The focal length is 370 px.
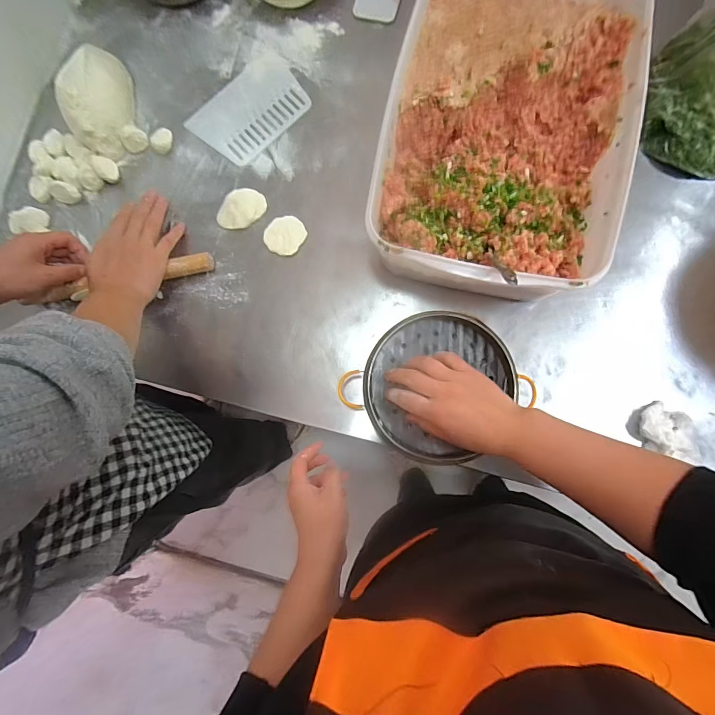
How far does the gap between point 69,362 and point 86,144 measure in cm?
42.9

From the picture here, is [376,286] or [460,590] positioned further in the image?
[376,286]

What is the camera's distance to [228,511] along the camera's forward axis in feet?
3.83

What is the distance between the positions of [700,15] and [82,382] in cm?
75.8

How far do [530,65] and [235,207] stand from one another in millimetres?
403

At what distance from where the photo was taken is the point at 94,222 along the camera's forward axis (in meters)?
0.55

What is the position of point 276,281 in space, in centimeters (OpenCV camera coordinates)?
(-11.0, -10.3, 50.8)

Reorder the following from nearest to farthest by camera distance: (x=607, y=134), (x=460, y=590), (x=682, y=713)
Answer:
(x=682, y=713) → (x=460, y=590) → (x=607, y=134)

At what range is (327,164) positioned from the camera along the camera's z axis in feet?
1.73

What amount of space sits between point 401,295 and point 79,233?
18.65 inches

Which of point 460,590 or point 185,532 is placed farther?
point 185,532

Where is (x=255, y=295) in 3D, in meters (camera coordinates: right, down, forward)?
(-0.140, -0.085, 0.513)

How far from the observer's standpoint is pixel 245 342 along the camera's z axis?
1.668 feet

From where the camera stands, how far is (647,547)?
0.906ft

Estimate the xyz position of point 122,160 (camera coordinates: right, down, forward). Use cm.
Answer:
(-34.8, -29.1, 55.4)

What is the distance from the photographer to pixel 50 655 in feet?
2.27

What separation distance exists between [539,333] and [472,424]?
0.18 metres

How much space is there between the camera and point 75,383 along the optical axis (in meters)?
0.28

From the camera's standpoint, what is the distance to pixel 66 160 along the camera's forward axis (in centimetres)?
55.0

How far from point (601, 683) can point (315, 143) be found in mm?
602

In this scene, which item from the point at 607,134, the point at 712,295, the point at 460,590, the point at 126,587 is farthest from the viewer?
the point at 126,587

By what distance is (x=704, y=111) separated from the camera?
1.495 feet
